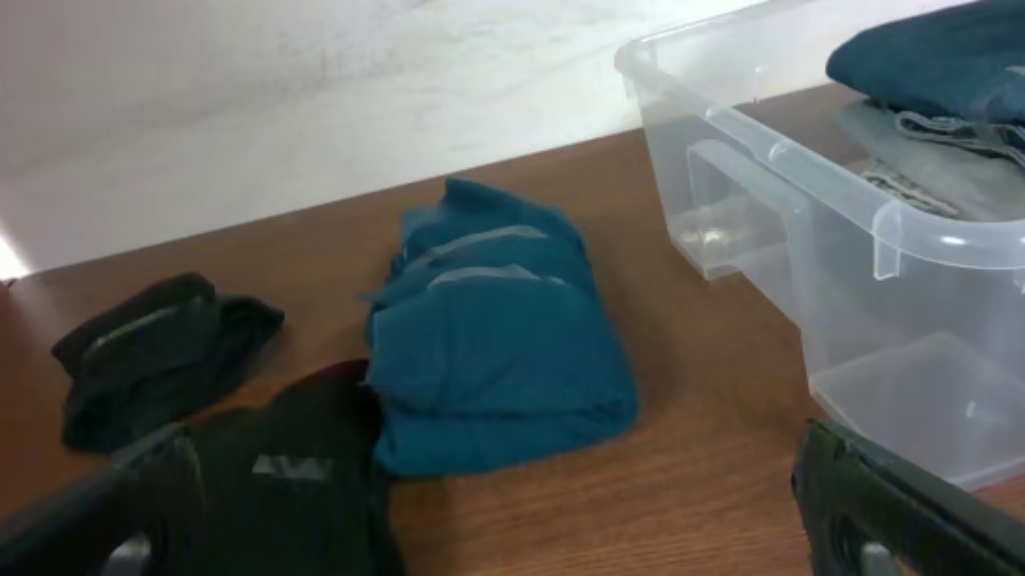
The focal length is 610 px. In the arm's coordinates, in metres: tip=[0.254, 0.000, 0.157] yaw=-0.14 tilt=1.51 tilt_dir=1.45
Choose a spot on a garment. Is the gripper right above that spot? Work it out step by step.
Garment: at (155, 358)
Going straight down, the gripper lands: below the image
Offset right in the image ≈ -0.261 m
Offset up in the image ≈ 0.232 m
Image right, in the arm's axes = (cos(yaw), sin(yaw)) = (cos(-0.14), sin(-0.14)) = (0.990, -0.140)
Image up, in the arm's axes = (-sin(yaw), cos(yaw)) = (0.140, 0.990)
Move = offset right * image right + offset up * image up = -0.261 * (0.990, -0.140) + 0.232 * (0.140, 0.990) = (-0.226, 0.266) m
New position = tip + move = (0.254, 0.000) + (-0.226, 0.266) = (0.028, 0.266) m
Length of the move = sqrt((-0.226)^2 + 0.266^2) = 0.349 m
Lined up (within 0.02 m)? 0.349 >= 0.02, so no
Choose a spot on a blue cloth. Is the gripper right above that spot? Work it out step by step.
Blue cloth: at (498, 375)
Going straight down, the gripper lands: below the image
Offset right in the image ≈ -0.029 m
Offset up in the image ≈ 0.142 m
Image right, in the arm's axes = (cos(yaw), sin(yaw)) = (cos(-0.14), sin(-0.14)) = (0.990, -0.140)
Image up, in the arm's axes = (-sin(yaw), cos(yaw)) = (0.140, 0.990)
Move = offset right * image right + offset up * image up = -0.029 * (0.990, -0.140) + 0.142 * (0.140, 0.990) = (-0.009, 0.145) m
New position = tip + move = (0.254, 0.000) + (-0.009, 0.145) = (0.245, 0.145) m
Length of the move = sqrt((-0.009)^2 + 0.145^2) = 0.145 m
Lined up (within 0.02 m)? 0.145 >= 0.02, so no
